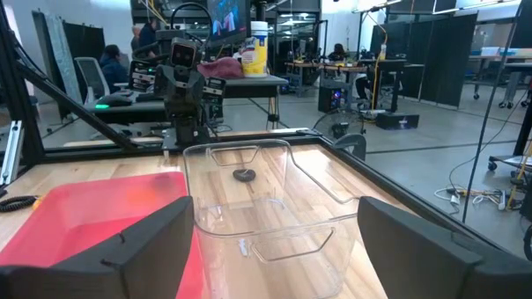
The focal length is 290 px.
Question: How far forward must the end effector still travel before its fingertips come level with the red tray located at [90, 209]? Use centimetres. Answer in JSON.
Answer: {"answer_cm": 28.0}

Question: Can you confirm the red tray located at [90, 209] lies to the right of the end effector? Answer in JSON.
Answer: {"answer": false}

